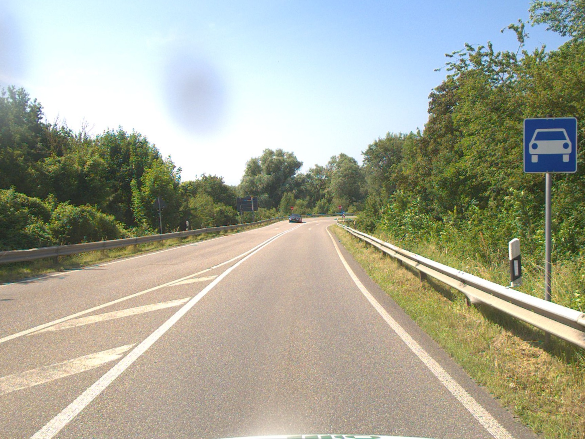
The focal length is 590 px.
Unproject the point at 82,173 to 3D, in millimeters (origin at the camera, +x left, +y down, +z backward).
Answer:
(14128, -2910, -39858)

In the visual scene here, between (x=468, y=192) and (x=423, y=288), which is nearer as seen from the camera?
(x=423, y=288)

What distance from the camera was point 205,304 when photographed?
34.3ft

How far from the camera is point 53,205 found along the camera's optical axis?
33676 millimetres

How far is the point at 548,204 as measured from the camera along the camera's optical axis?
2426cm

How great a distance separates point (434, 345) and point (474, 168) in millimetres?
25547

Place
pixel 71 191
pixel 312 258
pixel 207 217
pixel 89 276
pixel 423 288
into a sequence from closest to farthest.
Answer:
pixel 423 288 → pixel 89 276 → pixel 312 258 → pixel 71 191 → pixel 207 217

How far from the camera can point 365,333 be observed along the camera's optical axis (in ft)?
26.4

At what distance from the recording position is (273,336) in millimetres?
7737

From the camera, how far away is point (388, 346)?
286 inches

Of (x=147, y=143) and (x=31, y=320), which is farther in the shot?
(x=147, y=143)

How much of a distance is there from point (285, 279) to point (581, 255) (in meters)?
6.82

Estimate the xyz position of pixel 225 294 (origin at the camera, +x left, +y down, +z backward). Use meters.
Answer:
(1.35, 1.44, -11.98)

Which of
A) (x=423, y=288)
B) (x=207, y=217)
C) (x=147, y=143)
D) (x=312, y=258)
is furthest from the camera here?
(x=207, y=217)

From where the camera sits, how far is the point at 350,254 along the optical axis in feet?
81.7

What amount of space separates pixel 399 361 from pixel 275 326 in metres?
2.42

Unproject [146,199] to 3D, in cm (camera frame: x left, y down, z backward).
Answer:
(1141, -148, -4639)

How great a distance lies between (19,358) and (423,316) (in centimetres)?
554

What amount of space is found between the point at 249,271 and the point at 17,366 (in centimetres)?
1111

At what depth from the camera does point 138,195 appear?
46639 mm

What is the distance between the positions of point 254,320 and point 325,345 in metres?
1.87

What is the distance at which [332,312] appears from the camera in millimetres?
9860
